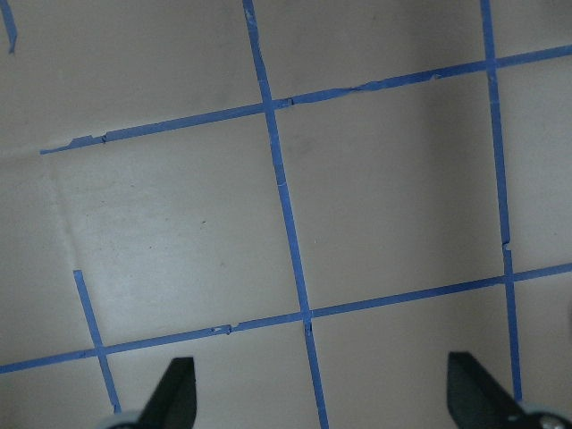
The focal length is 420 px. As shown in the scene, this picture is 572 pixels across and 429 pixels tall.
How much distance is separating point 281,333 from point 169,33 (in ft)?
1.16

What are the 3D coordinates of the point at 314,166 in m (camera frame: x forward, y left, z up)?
(0.455, -0.029, 0.052)

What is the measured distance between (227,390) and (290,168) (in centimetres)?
27.9

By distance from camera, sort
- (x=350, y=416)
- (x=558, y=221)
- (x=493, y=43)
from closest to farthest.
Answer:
(x=493, y=43), (x=558, y=221), (x=350, y=416)

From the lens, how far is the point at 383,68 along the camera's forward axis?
17.19 inches

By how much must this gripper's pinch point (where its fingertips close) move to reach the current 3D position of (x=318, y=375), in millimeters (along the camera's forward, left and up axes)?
(342, -25, -137)

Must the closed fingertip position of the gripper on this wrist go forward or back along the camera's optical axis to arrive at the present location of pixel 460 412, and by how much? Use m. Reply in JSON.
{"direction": "back", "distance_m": 0.026}

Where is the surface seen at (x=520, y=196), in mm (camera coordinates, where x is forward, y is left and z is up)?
(464, -260, 21)

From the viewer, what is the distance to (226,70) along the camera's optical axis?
43.5 centimetres

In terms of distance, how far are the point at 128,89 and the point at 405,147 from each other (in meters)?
0.30

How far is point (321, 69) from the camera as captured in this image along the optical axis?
1.430ft

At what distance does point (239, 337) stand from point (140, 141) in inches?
9.83

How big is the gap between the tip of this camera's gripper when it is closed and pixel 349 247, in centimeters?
31.9

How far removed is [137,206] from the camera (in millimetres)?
460

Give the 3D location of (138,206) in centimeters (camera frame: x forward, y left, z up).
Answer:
(46.0, 16.6, 0.9)

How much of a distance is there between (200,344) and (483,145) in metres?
0.39

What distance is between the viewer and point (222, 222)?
1.526 ft

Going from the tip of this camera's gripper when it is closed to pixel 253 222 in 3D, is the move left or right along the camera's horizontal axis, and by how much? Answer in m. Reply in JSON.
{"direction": "left", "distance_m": 0.050}

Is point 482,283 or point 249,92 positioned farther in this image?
point 482,283

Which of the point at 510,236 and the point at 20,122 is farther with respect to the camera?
the point at 510,236

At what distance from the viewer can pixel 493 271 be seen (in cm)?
48.1

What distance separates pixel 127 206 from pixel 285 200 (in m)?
0.17

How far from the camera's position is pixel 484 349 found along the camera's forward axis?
49.9cm

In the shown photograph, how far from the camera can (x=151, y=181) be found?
45.6 cm

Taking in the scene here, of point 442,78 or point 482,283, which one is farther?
point 482,283

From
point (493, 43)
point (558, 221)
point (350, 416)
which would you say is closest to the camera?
point (493, 43)

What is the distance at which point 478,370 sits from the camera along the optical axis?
0.13 metres
